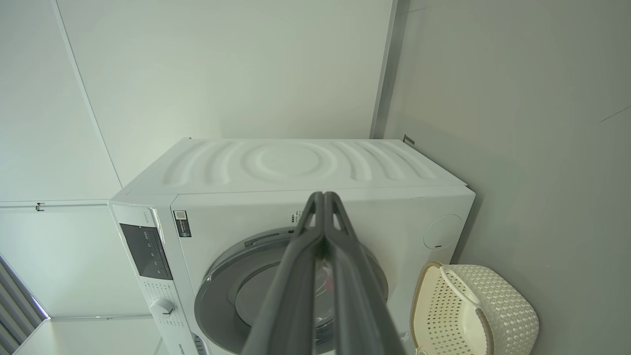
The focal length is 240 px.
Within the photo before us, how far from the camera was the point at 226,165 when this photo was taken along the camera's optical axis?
24.34 inches

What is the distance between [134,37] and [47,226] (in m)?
0.894

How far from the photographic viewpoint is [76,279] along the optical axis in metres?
1.119

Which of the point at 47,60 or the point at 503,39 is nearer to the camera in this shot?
the point at 503,39

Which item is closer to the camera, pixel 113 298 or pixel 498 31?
pixel 498 31

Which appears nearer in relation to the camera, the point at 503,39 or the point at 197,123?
the point at 503,39

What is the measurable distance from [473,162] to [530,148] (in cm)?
13.9

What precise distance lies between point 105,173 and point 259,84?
2.356 feet

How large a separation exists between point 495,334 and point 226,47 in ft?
3.351

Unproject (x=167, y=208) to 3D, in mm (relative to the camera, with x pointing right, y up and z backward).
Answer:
(-283, -63, -462)

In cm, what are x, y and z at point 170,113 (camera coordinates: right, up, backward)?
(-54.8, 23.7, -91.2)

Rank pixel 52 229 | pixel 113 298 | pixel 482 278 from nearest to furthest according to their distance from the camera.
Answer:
pixel 482 278 → pixel 52 229 → pixel 113 298

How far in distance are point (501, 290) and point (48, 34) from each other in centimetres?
139.4

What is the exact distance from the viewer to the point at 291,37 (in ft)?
2.777

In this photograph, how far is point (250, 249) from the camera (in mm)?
483

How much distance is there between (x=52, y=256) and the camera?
41.26 inches

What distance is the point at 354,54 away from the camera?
0.891 metres

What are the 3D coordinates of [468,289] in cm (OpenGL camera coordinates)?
(26.7, -19.8, -41.2)

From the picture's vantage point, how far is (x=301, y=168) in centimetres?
62.0

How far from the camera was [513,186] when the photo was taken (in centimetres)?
45.4

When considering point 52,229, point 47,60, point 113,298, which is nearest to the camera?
point 47,60

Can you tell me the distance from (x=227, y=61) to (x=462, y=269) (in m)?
0.925

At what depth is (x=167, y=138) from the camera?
3.134 feet
